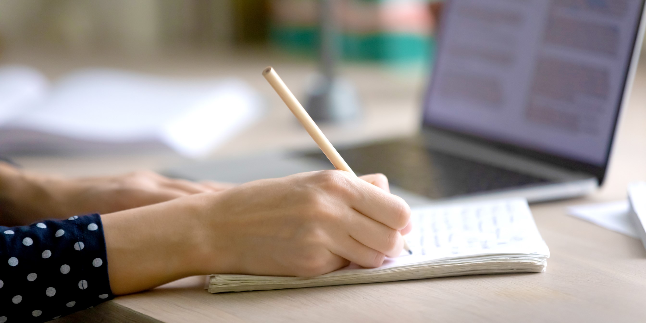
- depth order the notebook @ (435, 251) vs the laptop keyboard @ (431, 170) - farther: laptop keyboard
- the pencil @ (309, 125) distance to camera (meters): 0.538
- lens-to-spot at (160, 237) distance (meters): 0.531
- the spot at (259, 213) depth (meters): 0.532
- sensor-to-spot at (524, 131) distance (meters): 0.810
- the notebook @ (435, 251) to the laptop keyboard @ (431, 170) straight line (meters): 0.229
